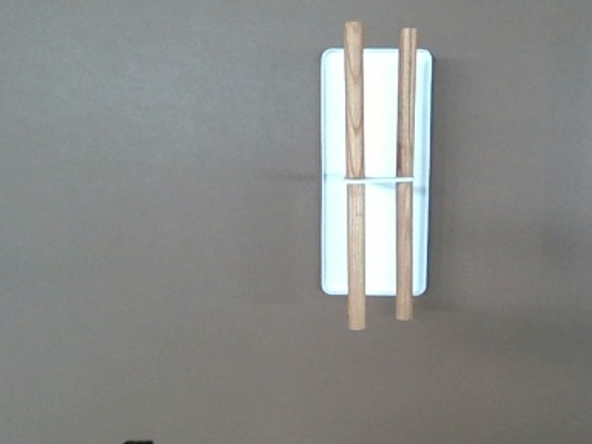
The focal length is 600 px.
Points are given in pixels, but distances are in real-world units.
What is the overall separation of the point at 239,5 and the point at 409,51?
199mm

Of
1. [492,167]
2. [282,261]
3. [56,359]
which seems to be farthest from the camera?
[56,359]

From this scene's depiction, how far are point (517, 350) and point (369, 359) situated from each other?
15.5 centimetres

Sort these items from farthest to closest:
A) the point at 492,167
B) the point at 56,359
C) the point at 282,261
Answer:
the point at 56,359 → the point at 282,261 → the point at 492,167

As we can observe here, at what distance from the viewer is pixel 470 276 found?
1.946 ft

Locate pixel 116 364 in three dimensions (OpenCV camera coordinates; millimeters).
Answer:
(-189, 152, 652)

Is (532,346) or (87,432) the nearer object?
(532,346)

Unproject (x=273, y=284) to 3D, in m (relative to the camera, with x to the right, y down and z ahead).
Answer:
(-0.022, 0.065, 0.621)

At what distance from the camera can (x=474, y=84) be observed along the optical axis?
57.4 cm

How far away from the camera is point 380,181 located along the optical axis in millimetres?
487

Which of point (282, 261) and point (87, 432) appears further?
point (87, 432)

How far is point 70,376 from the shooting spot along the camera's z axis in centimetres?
66.0

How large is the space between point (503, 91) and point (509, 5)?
8.1cm

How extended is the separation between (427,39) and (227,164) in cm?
23.2

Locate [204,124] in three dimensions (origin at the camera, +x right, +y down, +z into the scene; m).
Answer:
(-0.089, -0.096, 0.613)

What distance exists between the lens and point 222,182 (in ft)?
2.023

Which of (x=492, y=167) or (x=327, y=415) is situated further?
(x=327, y=415)

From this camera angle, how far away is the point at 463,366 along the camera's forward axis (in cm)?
60.4

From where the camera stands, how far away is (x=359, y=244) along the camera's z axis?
473mm

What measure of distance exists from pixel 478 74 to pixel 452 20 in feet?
0.187

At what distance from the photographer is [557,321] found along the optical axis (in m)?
0.586

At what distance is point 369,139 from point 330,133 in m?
0.049

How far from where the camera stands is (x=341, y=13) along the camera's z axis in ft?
1.916
